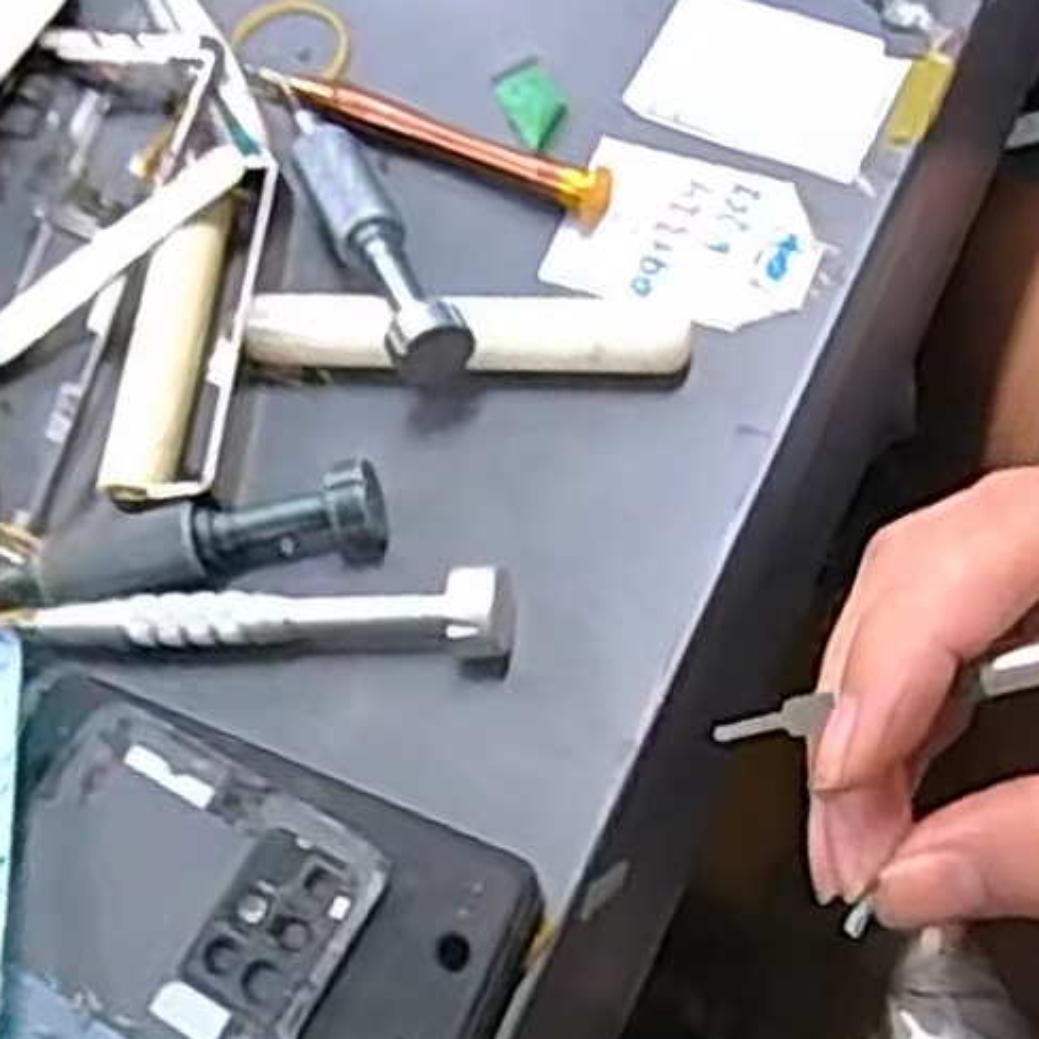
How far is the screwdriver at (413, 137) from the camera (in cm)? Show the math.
Opposite edges: (258, 83), (609, 201)
Real span across the view ≈ 8.8 cm
Span in pixels = sqrt((609 - 258)^2 + (201 - 83)^2) = 370 px
Focal length ≈ 1600 px
Distance from the camera = focal length * real span / span in pixels = 1600 * 8.8 / 370 = 38.1 cm
